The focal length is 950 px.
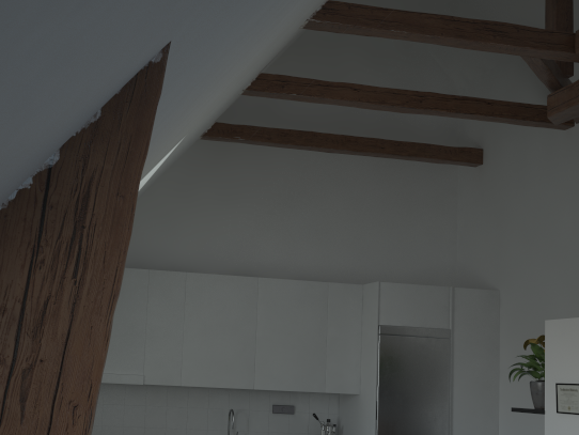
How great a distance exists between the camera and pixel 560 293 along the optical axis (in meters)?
7.21

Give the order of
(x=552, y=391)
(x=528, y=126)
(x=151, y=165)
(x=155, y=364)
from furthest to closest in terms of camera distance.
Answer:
1. (x=528, y=126)
2. (x=155, y=364)
3. (x=552, y=391)
4. (x=151, y=165)

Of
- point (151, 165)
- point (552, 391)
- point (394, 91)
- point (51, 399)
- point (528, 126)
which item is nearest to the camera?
point (51, 399)

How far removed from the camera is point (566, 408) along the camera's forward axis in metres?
5.87

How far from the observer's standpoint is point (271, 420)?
26.3 feet

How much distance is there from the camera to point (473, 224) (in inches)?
336

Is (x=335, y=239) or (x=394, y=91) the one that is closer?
(x=394, y=91)

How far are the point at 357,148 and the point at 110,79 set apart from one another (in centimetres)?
741

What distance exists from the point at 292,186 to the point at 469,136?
1689 mm

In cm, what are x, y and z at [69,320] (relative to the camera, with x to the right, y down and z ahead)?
(-20, 9, 86)

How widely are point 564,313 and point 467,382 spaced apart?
1079 millimetres

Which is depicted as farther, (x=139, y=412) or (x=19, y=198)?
(x=139, y=412)

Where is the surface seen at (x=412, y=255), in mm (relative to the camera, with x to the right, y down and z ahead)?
(1095, 349, 8651)

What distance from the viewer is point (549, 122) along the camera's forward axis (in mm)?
7192

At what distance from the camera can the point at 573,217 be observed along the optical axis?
23.5ft

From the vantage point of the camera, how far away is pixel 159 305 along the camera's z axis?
7.41 metres

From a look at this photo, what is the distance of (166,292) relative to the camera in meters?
7.44

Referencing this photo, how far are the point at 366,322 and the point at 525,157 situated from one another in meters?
1.82

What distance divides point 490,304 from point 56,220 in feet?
24.2

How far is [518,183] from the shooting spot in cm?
791

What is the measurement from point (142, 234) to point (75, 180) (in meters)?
7.12

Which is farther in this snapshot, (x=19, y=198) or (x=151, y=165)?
(x=151, y=165)

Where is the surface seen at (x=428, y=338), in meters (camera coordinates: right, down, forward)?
(1.11, 0.97, 7.72)
